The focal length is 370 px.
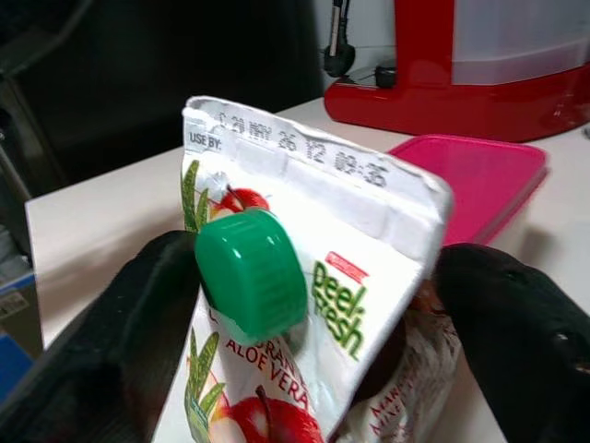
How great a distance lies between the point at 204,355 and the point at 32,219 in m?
0.356

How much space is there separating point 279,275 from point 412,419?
4.9cm

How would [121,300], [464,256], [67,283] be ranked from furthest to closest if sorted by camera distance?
[67,283], [464,256], [121,300]

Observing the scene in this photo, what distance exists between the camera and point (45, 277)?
273 millimetres

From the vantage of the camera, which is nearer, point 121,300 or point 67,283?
point 121,300

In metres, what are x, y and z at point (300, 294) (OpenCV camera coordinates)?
(0.001, 0.016, 0.078)

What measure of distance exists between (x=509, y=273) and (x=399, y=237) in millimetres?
27

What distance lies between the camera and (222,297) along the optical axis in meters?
0.081

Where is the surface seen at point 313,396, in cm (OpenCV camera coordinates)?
(0.4, 3.9, 8.3)

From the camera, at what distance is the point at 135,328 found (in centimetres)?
6.1

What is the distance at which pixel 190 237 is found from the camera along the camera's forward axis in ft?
0.303

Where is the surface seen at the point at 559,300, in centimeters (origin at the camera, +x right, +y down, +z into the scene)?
(4.7, 1.5, 6.7)

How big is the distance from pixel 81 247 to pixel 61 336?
275mm

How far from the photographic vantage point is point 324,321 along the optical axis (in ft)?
0.260

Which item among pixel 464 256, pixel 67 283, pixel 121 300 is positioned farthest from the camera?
pixel 67 283

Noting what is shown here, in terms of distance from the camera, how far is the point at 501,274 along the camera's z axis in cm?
7.6

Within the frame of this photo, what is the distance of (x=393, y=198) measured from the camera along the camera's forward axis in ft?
0.222

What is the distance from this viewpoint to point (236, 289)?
7.7 centimetres

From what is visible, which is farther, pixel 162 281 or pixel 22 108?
pixel 22 108

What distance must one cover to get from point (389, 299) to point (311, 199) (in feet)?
0.088

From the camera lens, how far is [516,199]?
14.3 centimetres

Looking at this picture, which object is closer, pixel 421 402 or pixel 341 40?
pixel 421 402
